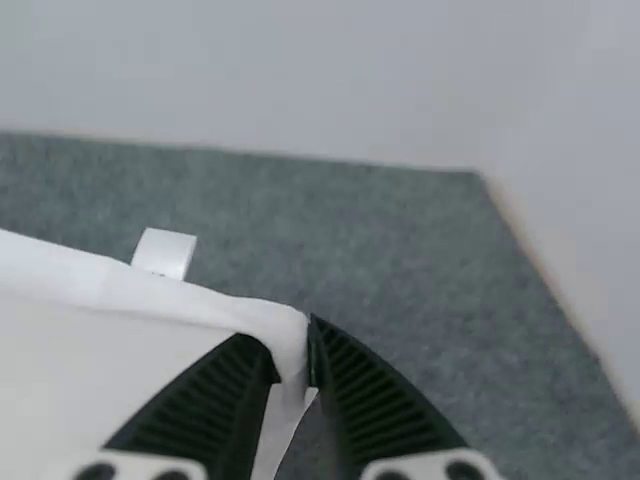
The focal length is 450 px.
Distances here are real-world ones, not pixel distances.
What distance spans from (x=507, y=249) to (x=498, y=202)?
82 mm

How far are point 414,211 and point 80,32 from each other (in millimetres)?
394

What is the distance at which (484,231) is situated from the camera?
559mm

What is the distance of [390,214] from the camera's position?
532mm

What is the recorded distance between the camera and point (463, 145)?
2.086 feet

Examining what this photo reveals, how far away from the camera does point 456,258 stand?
516mm

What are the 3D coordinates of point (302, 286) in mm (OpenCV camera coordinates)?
(-26, 45, 435)

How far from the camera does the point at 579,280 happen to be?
51.9 cm

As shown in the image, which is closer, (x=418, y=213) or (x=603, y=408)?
(x=603, y=408)

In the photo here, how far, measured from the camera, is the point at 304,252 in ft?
1.516

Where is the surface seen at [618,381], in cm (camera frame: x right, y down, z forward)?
(29.4, 14.4, 45.9)

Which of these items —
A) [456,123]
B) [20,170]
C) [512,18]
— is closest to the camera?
[20,170]

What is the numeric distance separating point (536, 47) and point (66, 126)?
1.767ft

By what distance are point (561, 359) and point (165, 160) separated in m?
0.466

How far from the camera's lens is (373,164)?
58.5 centimetres

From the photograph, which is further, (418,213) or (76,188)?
(418,213)

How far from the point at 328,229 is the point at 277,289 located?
0.101 meters

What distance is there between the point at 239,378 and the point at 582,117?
54.7cm

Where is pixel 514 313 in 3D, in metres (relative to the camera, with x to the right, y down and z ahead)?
(0.199, 0.079, 0.487)

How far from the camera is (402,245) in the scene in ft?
1.660

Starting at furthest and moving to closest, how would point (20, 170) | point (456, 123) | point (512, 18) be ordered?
point (456, 123), point (512, 18), point (20, 170)

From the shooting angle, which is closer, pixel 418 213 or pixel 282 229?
pixel 282 229

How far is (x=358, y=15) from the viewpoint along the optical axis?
465mm
